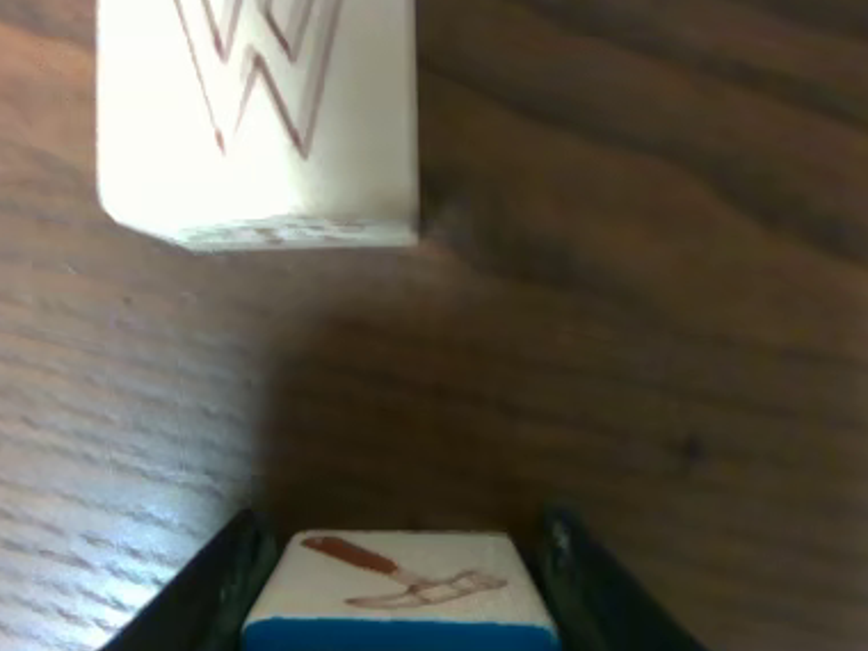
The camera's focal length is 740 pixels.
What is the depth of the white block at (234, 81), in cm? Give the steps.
Actual span ≈ 3.1 cm
Edges: (99, 84), (414, 78)
Span in pixels = √((414 − 99)² + (84 − 78)²) = 315 px
Distance from the camera = focal length × actual span / span in pixels = 740 × 3.1 / 315 = 7.3 cm
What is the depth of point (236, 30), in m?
0.072
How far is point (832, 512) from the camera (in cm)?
9.8
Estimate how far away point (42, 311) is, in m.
0.103
